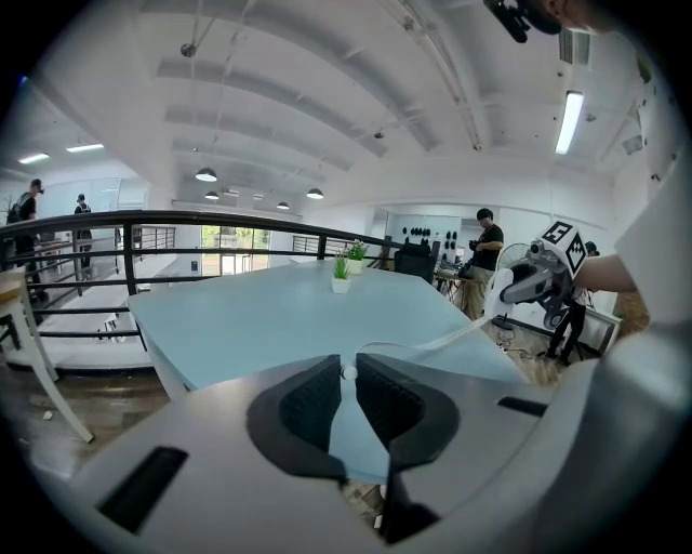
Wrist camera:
I need to know which of the point at (240,170) and the point at (247,154) is farther from the camera.
(a) the point at (247,154)
(b) the point at (240,170)
(b)
Compute the depth of the point at (349,426) in camera coordinates.
(a) 0.55m
(b) 0.26m
(c) 0.12m
(d) 0.05m
(c)
Give me the range from the camera to the point at (340,211).
(a) 15.53m
(b) 26.08m
(c) 5.51m
(d) 9.25m
(c)
